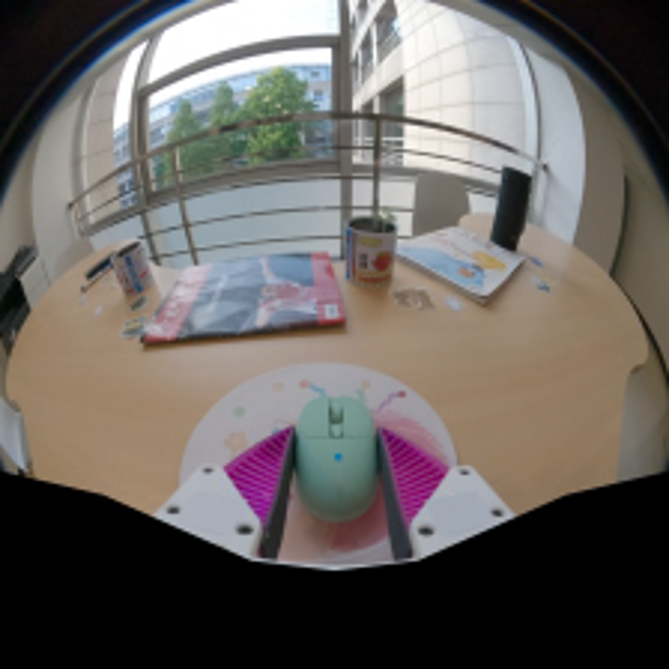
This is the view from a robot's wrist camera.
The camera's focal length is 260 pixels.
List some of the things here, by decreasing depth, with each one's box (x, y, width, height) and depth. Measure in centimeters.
- black cylindrical speaker: [490, 167, 42, 84], 45.5 cm
- red magazine: [143, 254, 203, 89], 36.0 cm
- potted plant tin can: [346, 218, 51, 69], 32.8 cm
- round mouse pad: [179, 364, 278, 200], 22.5 cm

